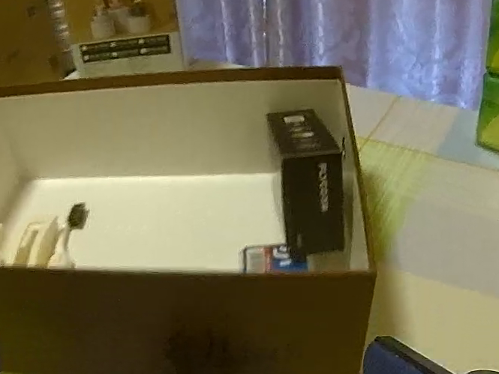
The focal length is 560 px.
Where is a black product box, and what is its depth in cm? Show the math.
Position in the image: (314, 192)
Opposite edges: (282, 185), (341, 176)
Size in pixels = sqrt((341 - 282)^2 + (185 - 176)^2) = 60 px
Real size ≈ 4.3 cm
Depth = focal length * real size / size in pixels = 560 * 4.3 / 60 = 40.1 cm
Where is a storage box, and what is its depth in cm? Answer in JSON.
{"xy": [167, 159], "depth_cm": 55.3}
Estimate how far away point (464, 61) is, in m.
1.32
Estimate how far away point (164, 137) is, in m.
0.54
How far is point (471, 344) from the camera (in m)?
0.36
